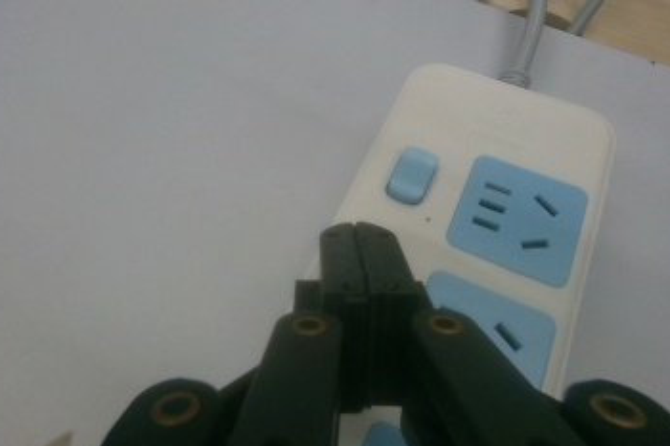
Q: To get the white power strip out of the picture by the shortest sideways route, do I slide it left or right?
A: right
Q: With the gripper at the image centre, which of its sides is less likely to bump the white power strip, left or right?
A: left
